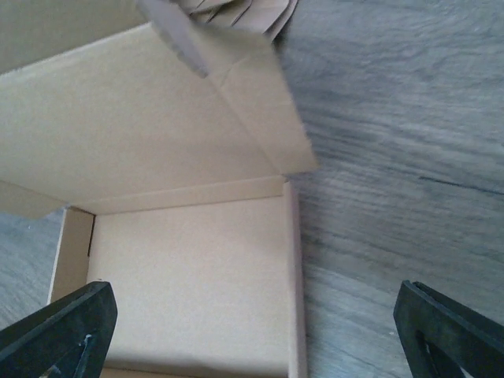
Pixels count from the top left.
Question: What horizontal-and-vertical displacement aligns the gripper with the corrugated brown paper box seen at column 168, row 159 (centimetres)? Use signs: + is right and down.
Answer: [-5.1, -1.1]

